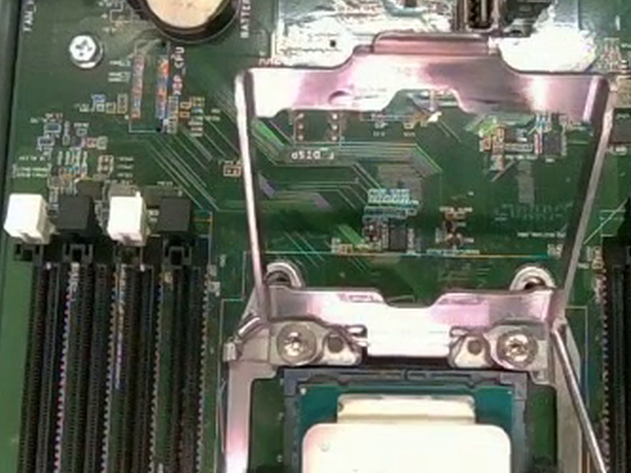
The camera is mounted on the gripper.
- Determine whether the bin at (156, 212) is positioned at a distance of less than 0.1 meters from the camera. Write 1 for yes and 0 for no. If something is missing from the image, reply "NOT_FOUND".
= NOT_FOUND
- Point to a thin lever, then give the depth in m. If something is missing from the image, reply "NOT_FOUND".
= (594, 453), 0.15 meters
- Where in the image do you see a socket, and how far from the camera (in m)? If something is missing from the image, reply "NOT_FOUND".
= (408, 381), 0.16 meters
